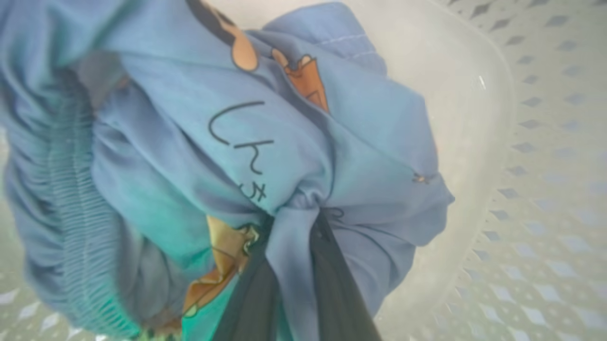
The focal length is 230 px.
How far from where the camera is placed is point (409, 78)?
5.59 inches
